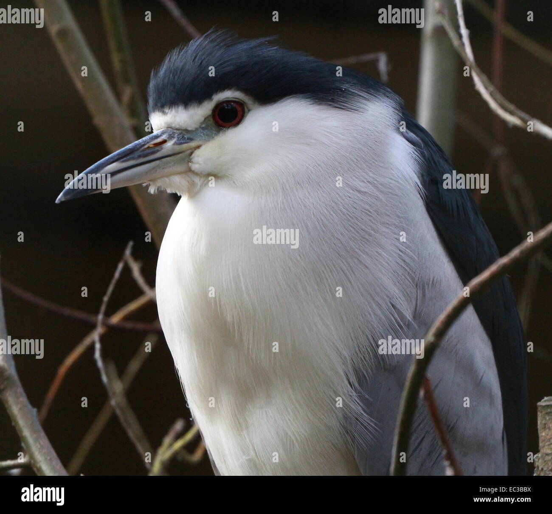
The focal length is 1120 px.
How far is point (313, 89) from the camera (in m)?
0.488
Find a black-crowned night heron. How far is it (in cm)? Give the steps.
Position in the image: (319, 267)
Edges: (187, 46), (442, 473)
Apparent span = √((442 - 187)² + (473 - 46)²) = 497 px
Actual span ≈ 21.5 cm
Depth = focal length × actual span / apparent span = 1120 × 21.5 / 497 = 48.5 cm
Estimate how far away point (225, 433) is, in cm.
50.4
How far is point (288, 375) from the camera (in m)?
0.479
